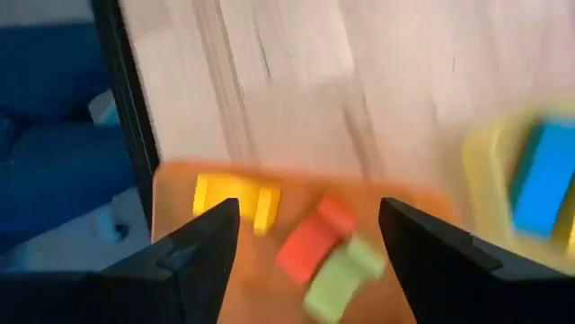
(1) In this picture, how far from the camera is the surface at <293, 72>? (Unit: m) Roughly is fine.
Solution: 0.23m
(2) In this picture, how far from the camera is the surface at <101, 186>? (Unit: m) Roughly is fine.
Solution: 0.64m
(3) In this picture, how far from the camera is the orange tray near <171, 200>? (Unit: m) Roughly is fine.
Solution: 0.21m
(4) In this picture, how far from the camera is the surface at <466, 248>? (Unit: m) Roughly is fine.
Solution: 0.06m
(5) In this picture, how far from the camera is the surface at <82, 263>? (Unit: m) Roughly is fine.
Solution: 1.28m
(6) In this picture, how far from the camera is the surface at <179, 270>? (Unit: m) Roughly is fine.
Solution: 0.06m
